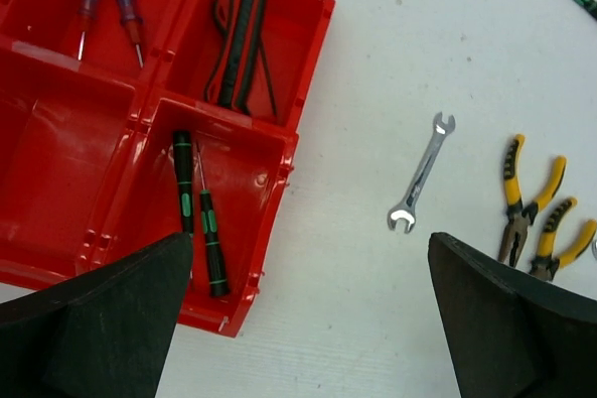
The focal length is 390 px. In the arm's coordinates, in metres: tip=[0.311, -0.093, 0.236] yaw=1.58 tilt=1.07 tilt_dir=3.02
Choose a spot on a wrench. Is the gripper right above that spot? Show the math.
Wrench: pixel (404, 211)
Spot straight below the gripper: (268, 253)
Offset right in the picture ~ 0.148 m
Offset up in the picture ~ 0.047 m
Picture right, in the arm's axes = (cos(yaw), sin(yaw)) = (cos(1.58), sin(1.58)) = (-0.009, 1.000)
Picture up, in the arm's axes = (-sin(yaw), cos(yaw)) = (-1.000, -0.009)
Move = offset right * picture right + offset up * picture up = 0.148 * (-0.009, 1.000) + 0.047 * (-1.000, -0.009) = (-0.048, 0.148) m
Target = tip + move = (0.311, -0.093) + (-0.048, 0.148) = (0.263, 0.055) m
Distance to move = sqrt((-0.048)**2 + 0.148**2) = 0.156 m
Lined up (within 0.02 m)? 0.156 >= 0.02, so no
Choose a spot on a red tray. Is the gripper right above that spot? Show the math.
Red tray: pixel (88, 185)
Spot straight below the gripper: (268, 253)
Offset right in the picture ~ -0.155 m
Offset up in the picture ~ 0.060 m
Picture right, in the arm's axes = (cos(yaw), sin(yaw)) = (cos(1.58), sin(1.58)) = (-0.009, 1.000)
Picture up, in the arm's axes = (-sin(yaw), cos(yaw)) = (-1.000, -0.009)
Move = offset right * picture right + offset up * picture up = -0.155 * (-0.009, 1.000) + 0.060 * (-1.000, -0.009) = (-0.059, -0.156) m
Target = tip + move = (0.311, -0.093) + (-0.059, -0.156) = (0.252, -0.249) m
Distance to move = sqrt((-0.059)**2 + (-0.156)**2) = 0.167 m
Lined up (within 0.02 m)? 0.167 >= 0.02, so no
